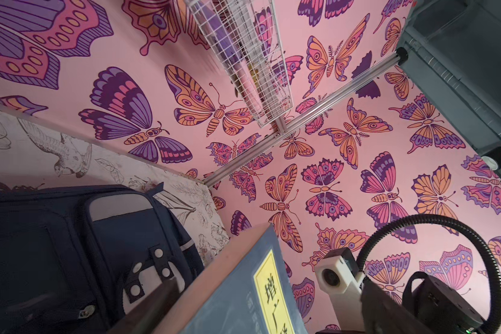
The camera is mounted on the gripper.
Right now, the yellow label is 1.3 centimetres from the gripper tips.
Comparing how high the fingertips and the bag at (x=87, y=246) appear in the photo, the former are lower.
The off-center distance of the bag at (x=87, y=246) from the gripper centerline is 23.6 centimetres to the left.
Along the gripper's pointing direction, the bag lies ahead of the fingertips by 14.3 centimetres.
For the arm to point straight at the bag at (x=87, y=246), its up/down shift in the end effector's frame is 10.8 centimetres down.
